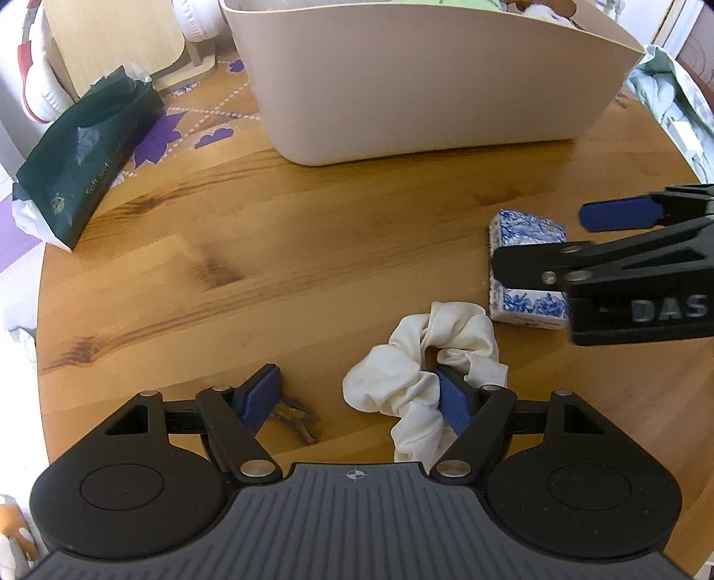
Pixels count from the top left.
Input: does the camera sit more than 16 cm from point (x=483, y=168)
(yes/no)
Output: yes
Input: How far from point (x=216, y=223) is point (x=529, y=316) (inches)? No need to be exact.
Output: Roughly 8 in.
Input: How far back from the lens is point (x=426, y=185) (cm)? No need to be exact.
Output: Around 21 cm.
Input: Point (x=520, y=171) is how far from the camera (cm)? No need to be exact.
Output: It's roughly 22 cm from the lens.
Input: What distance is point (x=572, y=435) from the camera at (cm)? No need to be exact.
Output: Its depth is about 7 cm.
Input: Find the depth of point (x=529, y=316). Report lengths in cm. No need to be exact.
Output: Maybe 16 cm.
